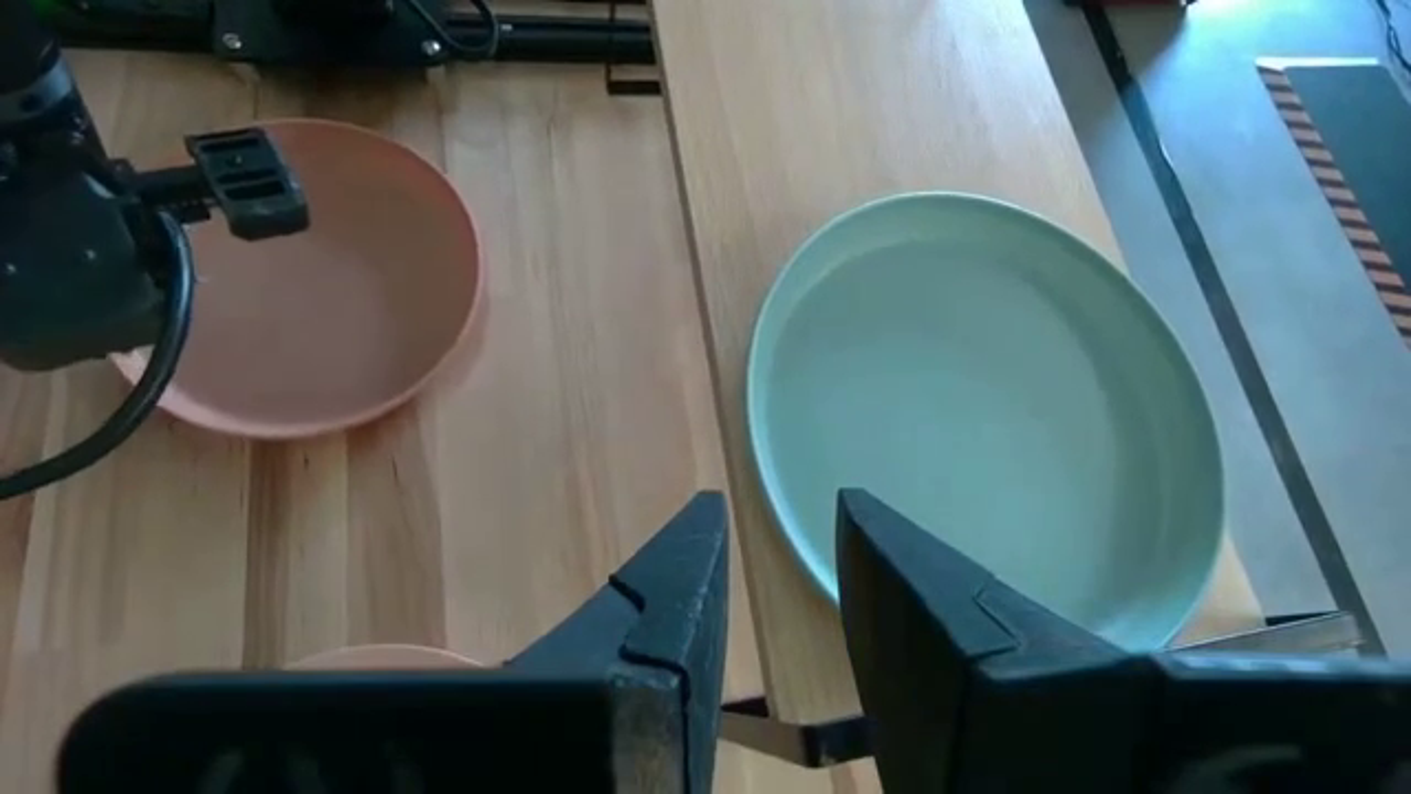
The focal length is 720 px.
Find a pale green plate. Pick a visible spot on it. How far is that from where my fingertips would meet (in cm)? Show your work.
Where the fingertips would meet: at (789, 520), depth ≈ 10.9 cm
Pale green plate: at (995, 409), depth ≈ 27.7 cm
Forward = object depth - fingertip depth = 27.7 - 10.9 = 16.8 cm
Right of the fingertips ≈ 9.6 cm
Down from the fingertips ≈ -1.4 cm
Distance = √(forward² + right² + down²) = √(16.8² + 9.6² + (-1.4)²) = 19.4 cm
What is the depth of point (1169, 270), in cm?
170.4
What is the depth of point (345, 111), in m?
0.430
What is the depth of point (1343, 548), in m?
1.528
